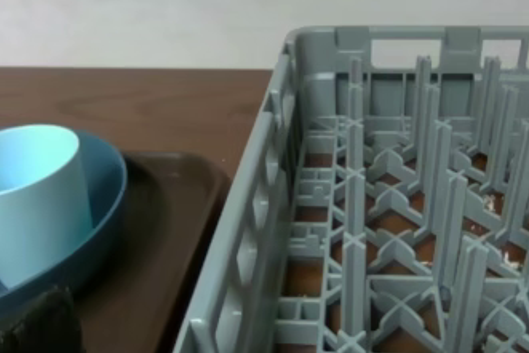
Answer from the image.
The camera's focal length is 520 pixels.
[INFO] sideways move to the brown tray at column 131, row 302: left 12.0 cm
[INFO] end effector to the brown tray at column 131, row 302 axial: 17.7 cm
